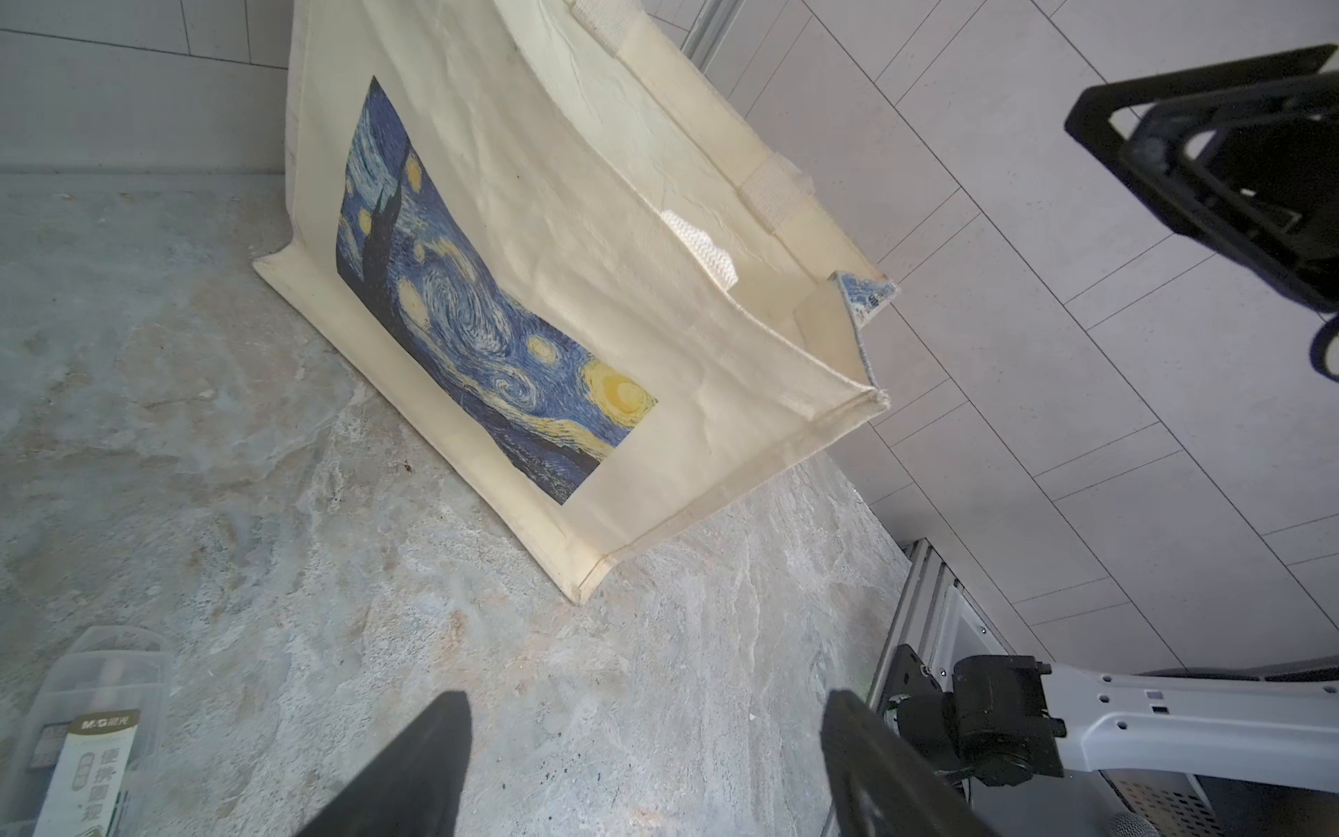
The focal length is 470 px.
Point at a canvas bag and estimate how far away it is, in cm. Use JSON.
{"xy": [532, 181], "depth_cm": 19.4}
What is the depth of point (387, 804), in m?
0.065
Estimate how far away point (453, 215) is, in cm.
23.3
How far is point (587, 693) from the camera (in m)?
0.343
